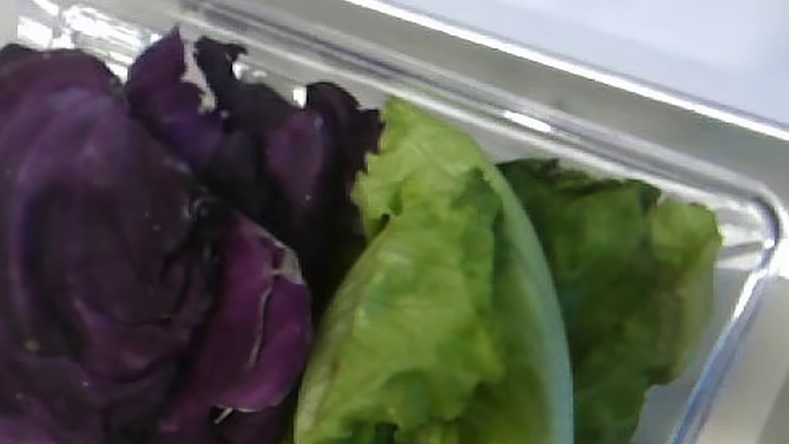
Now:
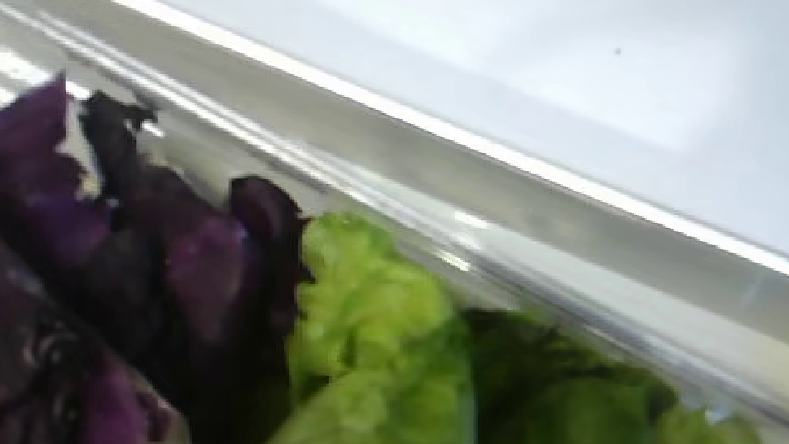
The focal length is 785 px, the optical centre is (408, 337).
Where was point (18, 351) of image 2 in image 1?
[179, 210]
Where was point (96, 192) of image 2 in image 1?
[212, 106]
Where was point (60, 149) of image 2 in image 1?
[183, 78]
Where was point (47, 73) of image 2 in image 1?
[158, 36]
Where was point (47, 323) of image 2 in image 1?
[196, 189]
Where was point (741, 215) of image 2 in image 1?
[704, 73]
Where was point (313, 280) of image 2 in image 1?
[376, 146]
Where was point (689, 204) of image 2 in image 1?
[662, 70]
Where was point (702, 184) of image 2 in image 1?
[670, 53]
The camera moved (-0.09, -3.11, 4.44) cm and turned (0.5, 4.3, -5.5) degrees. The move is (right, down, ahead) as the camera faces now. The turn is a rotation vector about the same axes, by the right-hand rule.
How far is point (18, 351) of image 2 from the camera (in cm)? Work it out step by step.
Same point in image 1: (179, 210)
Lens distortion: small
With the camera's turn undone = (179, 210) rotated by (-0.5, -4.3, 5.5) degrees = (127, 189)
Shift in y = 189 - 351 = -162 px
Pixels from centre = 189 - 337 = -148 px
Depth = (focal length * move down - pixels from centre * move ahead) / shift = (785 * (-3.11) - (-148) * 4.44) / (-162) = (-2441.35 - (-657.12)) / (-162) = -1784.23 / (-162) = 11.0 cm
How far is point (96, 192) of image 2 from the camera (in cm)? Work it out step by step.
Same point in image 1: (212, 106)
Lens distortion: small
With the camera's turn undone = (212, 106) rotated by (-0.5, -4.3, 5.5) degrees = (172, 88)
Shift in y = 88 - 192 = -104 px
Pixels from centre = 88 - 337 = -249 px
Depth = (focal length * move down - pixels from centre * move ahead) / shift = (785 * (-3.11) - (-249) * 4.44) / (-104) = (-2441.35 - (-1105.56)) / (-104) = -1335.79 / (-104) = 12.8 cm
